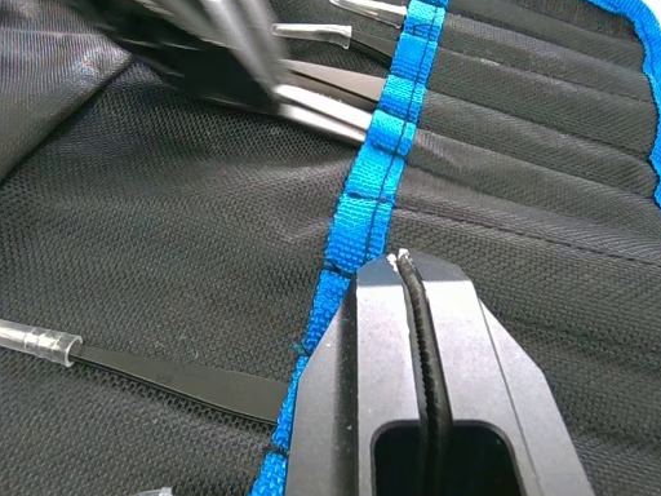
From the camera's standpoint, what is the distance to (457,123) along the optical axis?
0.145 metres

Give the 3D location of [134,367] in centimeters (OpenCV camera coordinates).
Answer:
(-3.8, 2.3, 10.0)

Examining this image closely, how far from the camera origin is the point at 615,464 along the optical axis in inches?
3.69

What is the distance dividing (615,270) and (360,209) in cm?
6.0

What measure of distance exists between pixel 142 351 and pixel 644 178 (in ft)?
0.472

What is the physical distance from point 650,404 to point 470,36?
137 millimetres

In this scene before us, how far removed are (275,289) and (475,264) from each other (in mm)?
45

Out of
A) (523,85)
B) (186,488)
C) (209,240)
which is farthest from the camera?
(523,85)

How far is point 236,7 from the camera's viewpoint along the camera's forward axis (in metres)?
0.113

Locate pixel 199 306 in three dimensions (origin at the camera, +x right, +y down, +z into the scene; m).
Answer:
(-0.028, 0.012, 0.109)

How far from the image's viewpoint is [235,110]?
14.2cm

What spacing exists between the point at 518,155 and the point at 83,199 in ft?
0.375

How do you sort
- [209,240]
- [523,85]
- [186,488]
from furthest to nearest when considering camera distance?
[523,85] → [209,240] → [186,488]

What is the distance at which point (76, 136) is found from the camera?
0.130m

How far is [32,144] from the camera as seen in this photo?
125 mm

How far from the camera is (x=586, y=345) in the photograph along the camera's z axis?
10.6cm

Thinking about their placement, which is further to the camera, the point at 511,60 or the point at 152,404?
the point at 511,60

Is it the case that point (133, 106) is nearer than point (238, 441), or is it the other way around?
point (238, 441)

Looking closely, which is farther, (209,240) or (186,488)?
(209,240)

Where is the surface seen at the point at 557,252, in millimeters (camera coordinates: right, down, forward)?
(52, 1, 114)

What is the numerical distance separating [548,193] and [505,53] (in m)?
0.073

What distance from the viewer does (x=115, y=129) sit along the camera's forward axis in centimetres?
13.3

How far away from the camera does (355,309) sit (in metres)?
0.073
